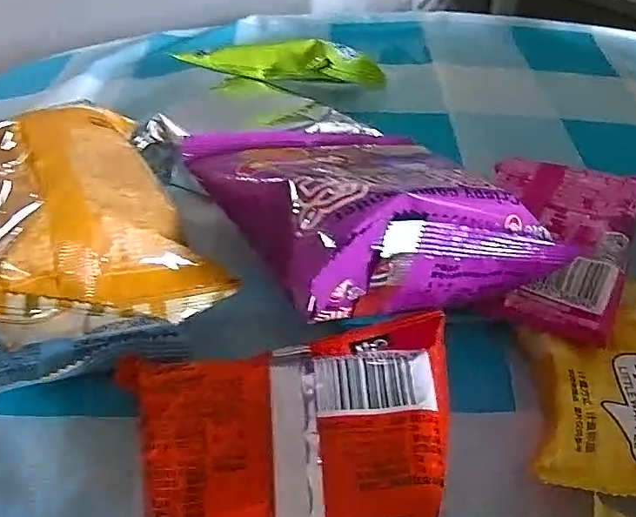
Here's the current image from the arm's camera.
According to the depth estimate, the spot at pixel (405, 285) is 7 inches from the camera.
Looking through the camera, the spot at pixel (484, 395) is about 7 inches away.
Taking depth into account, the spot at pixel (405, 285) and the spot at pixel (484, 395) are 2 inches apart.
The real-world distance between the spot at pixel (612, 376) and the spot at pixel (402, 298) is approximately 3 inches.
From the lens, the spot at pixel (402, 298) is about 7 inches away.
